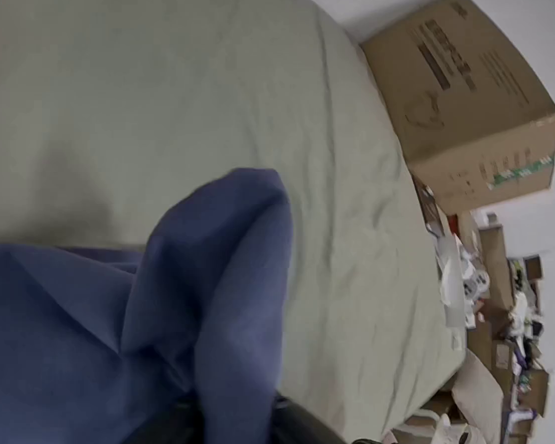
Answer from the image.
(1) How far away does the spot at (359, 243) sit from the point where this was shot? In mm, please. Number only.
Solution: 394
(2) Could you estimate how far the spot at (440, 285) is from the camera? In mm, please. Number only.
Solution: 712
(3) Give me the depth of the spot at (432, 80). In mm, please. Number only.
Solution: 748
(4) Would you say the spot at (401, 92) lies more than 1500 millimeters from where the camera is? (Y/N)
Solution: N
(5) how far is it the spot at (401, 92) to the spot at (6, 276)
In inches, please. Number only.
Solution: 39.9
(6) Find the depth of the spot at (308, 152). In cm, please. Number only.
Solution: 36.4
